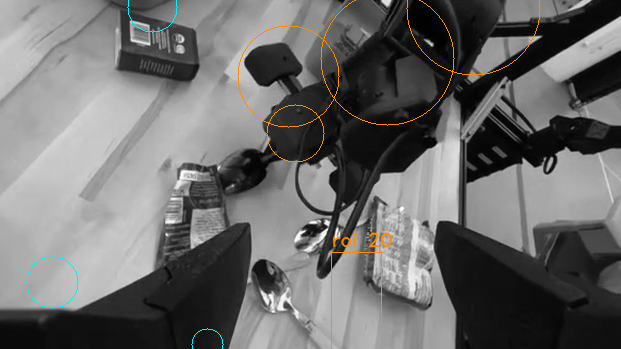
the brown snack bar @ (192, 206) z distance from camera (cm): 33.0
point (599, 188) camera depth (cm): 358.8
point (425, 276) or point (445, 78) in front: point (445, 78)
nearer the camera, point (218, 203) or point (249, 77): point (218, 203)
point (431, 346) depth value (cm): 45.4
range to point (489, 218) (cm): 225.6
